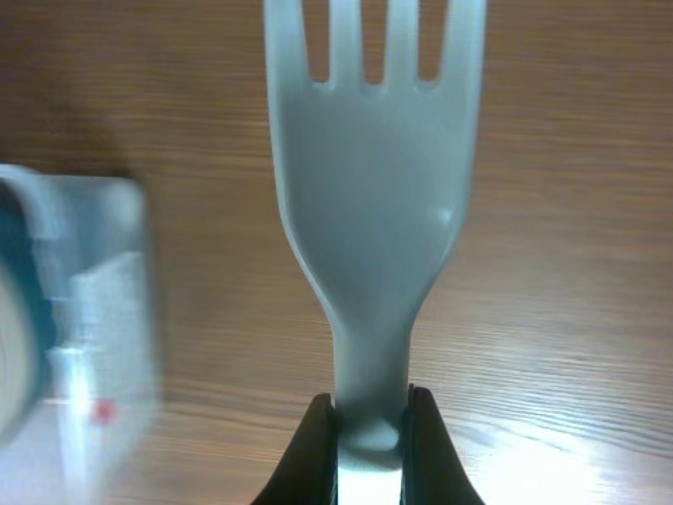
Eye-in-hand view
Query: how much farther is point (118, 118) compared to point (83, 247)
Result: 5.7 cm
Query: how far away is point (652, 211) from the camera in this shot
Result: 25.7 cm
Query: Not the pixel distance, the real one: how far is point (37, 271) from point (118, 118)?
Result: 10.1 cm
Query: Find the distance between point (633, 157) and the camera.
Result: 25.2 cm
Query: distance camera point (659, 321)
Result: 27.0 cm
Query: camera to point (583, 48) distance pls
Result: 24.3 cm
